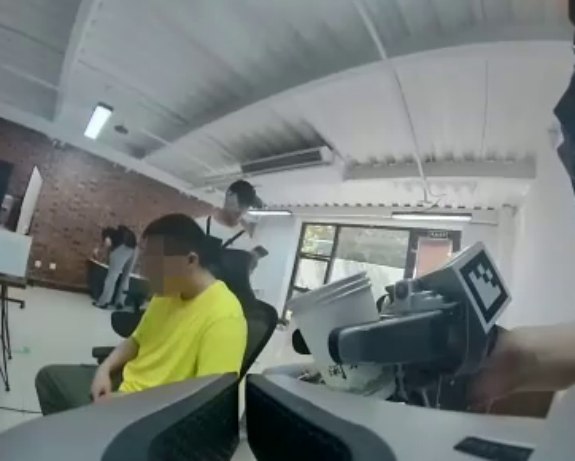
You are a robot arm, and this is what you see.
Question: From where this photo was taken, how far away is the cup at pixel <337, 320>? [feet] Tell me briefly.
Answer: Estimated at 0.6 feet.

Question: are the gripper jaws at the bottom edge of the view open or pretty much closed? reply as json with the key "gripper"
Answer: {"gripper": "closed"}

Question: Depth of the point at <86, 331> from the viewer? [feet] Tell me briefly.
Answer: I'd say 6.8 feet.

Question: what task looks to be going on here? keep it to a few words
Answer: handling a white cup-like container with a gripper

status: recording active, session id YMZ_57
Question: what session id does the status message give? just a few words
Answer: session id YMZ_57

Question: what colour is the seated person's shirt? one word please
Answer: yellow

